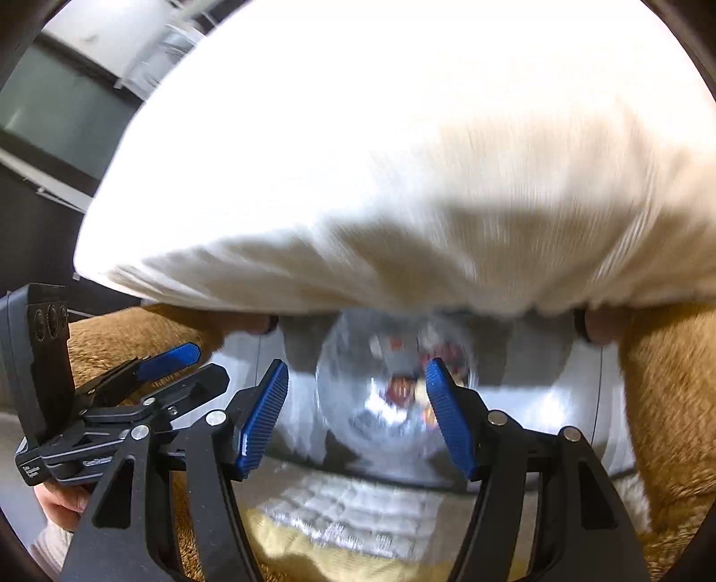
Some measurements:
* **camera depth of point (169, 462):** 6.1 cm.
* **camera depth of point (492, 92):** 6.6 cm.
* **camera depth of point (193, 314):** 37.8 cm.
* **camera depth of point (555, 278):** 11.1 cm.
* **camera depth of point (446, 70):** 7.3 cm.
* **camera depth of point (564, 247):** 8.6 cm.
